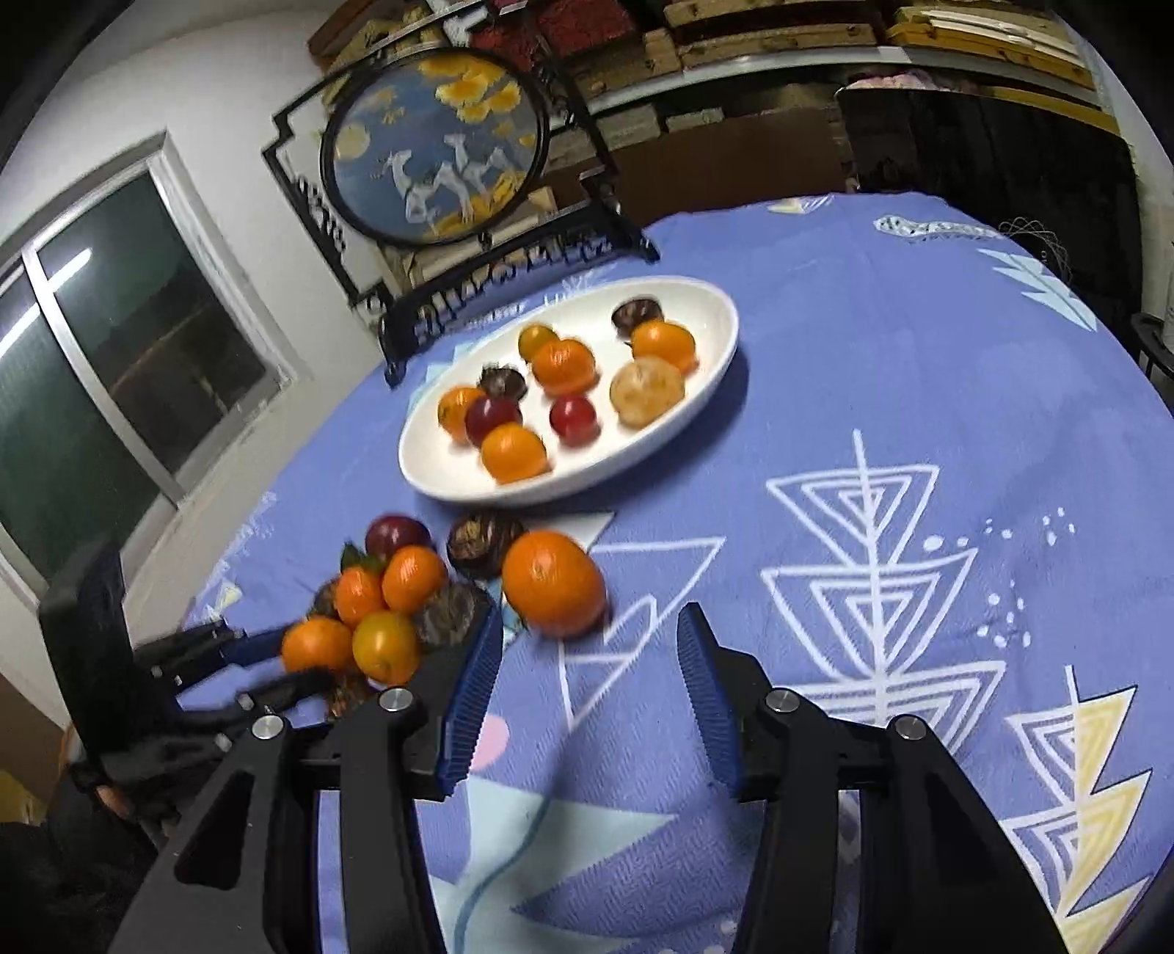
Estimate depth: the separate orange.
Approximately 168 mm.

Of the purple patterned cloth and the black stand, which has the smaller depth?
The purple patterned cloth.

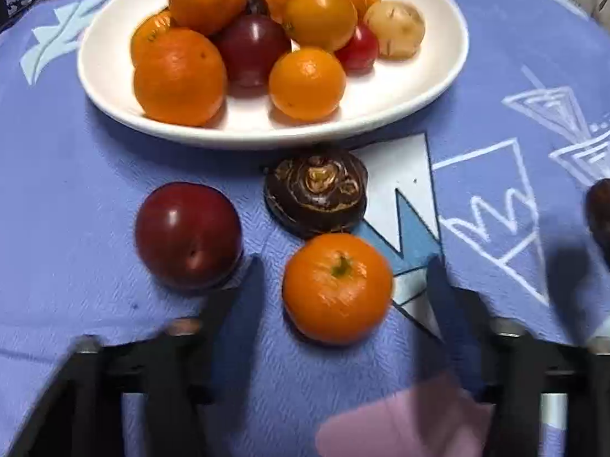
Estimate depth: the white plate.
Approximately 160 mm.

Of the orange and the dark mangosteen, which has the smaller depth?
The orange.

